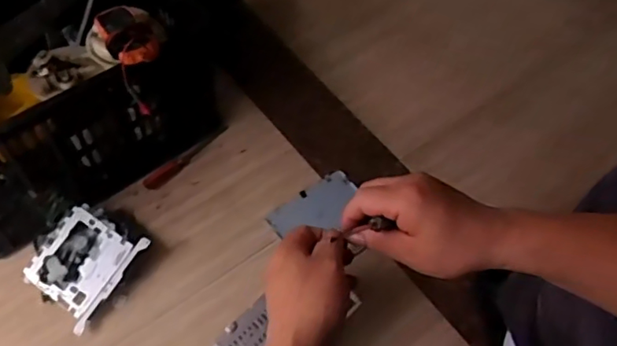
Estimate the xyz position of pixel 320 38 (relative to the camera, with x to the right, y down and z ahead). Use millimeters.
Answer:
(28, -308, 1285)

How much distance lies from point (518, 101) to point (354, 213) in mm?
895

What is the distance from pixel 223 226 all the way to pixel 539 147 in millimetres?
691

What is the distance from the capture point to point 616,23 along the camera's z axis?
1.358 m

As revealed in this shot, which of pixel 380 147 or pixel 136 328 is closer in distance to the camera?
pixel 136 328

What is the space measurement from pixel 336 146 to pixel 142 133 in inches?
14.45

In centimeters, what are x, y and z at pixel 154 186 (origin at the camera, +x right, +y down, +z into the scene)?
(-28.4, 2.5, 103.6)

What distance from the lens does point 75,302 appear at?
2.922 ft

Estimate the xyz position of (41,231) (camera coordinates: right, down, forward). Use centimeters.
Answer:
(-44.6, 9.8, 93.6)

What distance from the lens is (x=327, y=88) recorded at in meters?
1.224

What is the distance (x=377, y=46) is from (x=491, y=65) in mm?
256

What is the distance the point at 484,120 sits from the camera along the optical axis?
1.203 m

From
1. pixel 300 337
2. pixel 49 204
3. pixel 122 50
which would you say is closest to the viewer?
pixel 300 337

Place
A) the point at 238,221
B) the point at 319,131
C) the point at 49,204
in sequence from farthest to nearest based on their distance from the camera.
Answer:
the point at 319,131, the point at 238,221, the point at 49,204

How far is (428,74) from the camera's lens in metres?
1.244

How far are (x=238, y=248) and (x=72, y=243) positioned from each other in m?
0.276

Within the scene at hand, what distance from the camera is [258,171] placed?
3.548 ft

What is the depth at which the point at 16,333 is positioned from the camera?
881mm

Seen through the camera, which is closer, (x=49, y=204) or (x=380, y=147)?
(x=49, y=204)

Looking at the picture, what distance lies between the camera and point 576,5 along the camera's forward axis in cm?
136.3

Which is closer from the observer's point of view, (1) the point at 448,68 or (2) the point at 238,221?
(2) the point at 238,221

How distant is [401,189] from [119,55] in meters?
0.549

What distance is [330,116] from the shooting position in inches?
45.50
